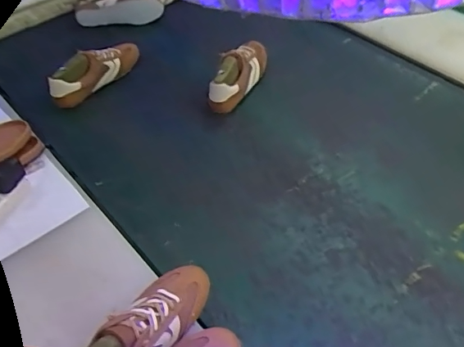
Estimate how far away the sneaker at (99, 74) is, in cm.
114.4
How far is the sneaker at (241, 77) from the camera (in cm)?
113.0
